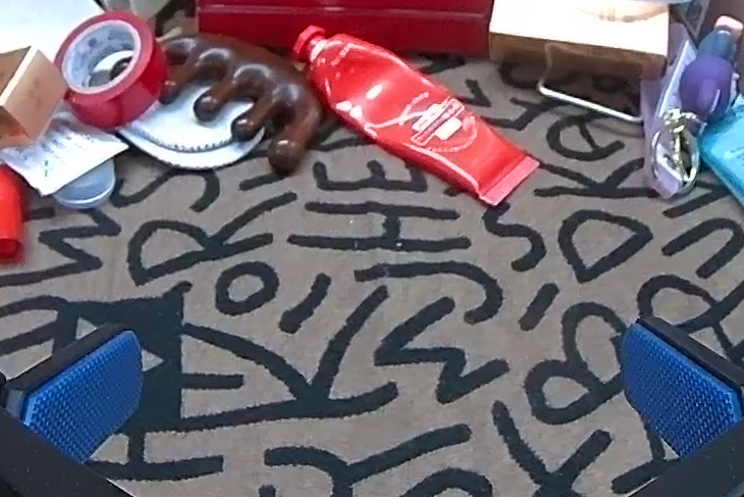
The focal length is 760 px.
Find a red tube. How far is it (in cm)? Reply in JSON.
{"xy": [362, 82], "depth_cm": 32.6}
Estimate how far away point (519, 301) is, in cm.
25.5
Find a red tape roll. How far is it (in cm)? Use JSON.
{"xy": [112, 63], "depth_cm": 31.1}
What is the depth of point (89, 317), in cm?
24.4
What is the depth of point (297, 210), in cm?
28.6
